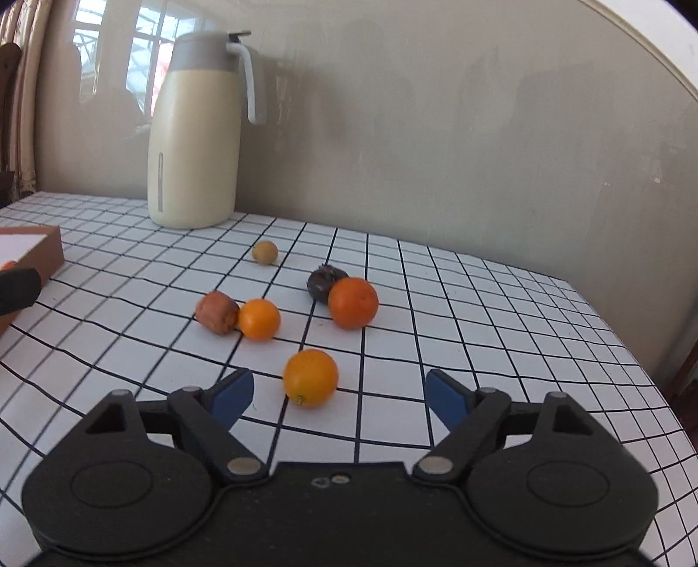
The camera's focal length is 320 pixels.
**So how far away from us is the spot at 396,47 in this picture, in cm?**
38.4 cm.

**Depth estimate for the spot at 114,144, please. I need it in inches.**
19.0 in.

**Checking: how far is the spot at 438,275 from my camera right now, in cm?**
41.3 cm.

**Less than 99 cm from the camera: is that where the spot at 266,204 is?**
Yes.

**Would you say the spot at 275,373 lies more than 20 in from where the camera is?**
No.

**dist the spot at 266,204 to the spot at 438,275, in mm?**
303 mm.

